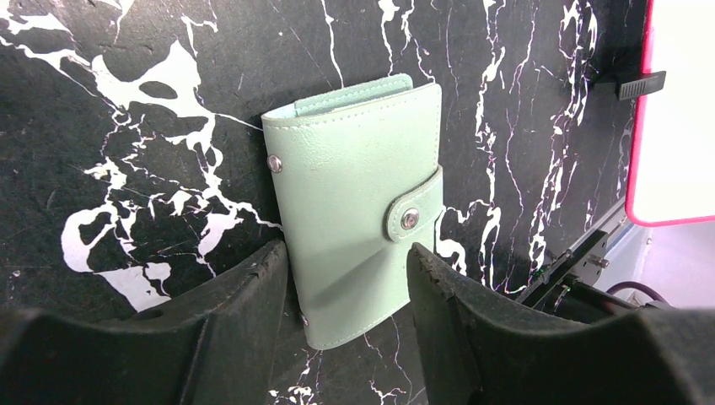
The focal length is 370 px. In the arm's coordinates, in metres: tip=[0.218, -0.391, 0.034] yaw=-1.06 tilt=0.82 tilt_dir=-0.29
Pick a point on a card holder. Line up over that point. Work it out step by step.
Card holder: at (353, 137)
Spot straight below the gripper: (345, 249)
Gap right in the image: about 0.000 m
Gap up in the image: about 0.047 m
Image right, in the arm's axes = (cos(yaw), sin(yaw)) = (cos(-1.06), sin(-1.06)) = (0.489, -0.872)
Image up, in the arm's axes = (-sin(yaw), cos(yaw)) = (0.872, 0.489)
Move = gap right * image right + gap up * image up = 0.000 * (0.489, -0.872) + 0.047 * (0.872, 0.489) = (0.041, 0.023) m
New position = tip + move = (0.218, -0.391) + (0.041, 0.023) = (0.259, -0.368) m
Length of the move = sqrt(0.041^2 + 0.023^2) = 0.047 m
Lined up already (within 0.02 m)? 0.047 >= 0.02, so no
